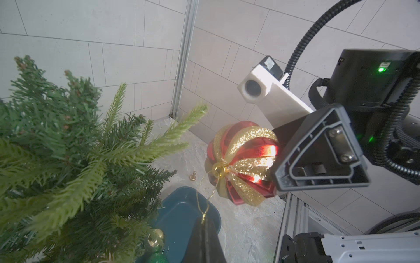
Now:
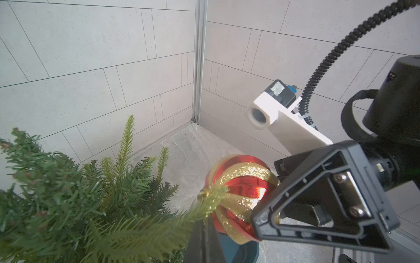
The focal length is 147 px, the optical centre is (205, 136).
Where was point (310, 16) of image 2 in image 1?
[276, 41]
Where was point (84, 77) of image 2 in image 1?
[66, 45]
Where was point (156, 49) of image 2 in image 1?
[145, 39]
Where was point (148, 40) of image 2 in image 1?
[138, 28]
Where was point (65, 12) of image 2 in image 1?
out of view
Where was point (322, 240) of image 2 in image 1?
moved
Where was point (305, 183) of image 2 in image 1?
moved
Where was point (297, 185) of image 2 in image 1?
moved
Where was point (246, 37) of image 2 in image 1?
[227, 47]
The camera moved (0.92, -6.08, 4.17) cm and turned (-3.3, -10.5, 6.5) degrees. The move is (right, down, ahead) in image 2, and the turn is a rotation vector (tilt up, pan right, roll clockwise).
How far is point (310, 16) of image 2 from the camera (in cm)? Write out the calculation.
Match in image 1: (276, 41)
Lens distortion: small, but non-square pixels can throw off triangulation
Estimated depth ≈ 40.5 cm
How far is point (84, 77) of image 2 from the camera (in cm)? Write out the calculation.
Match in image 1: (66, 45)
Lens distortion: small, but non-square pixels can throw off triangulation
Estimated depth ≈ 39.2 cm
